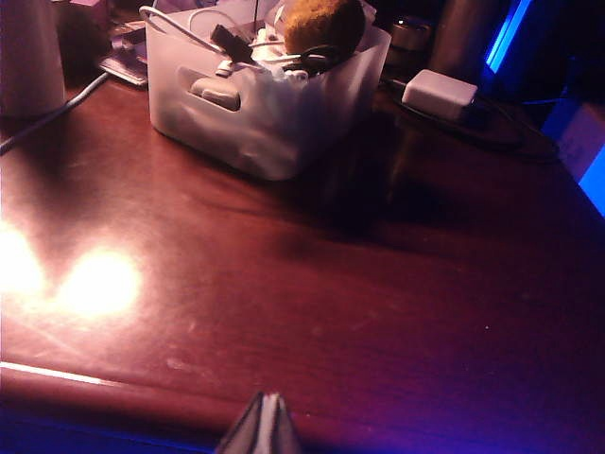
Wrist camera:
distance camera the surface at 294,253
0.291 metres
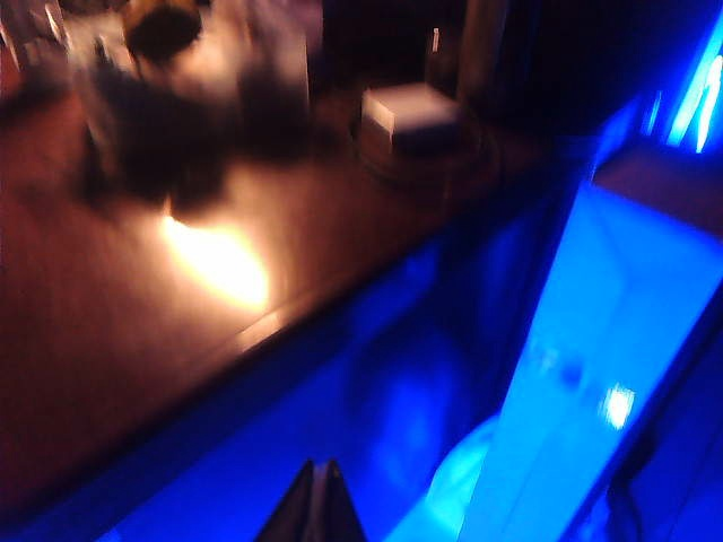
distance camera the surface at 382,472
0.729 metres
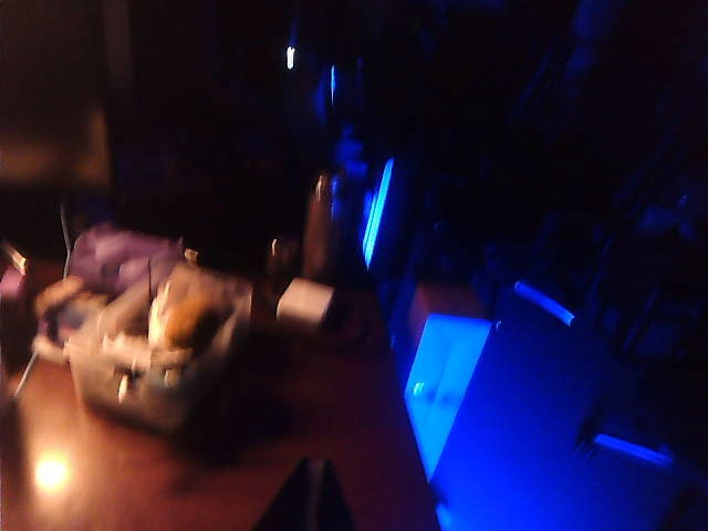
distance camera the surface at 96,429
0.600 metres
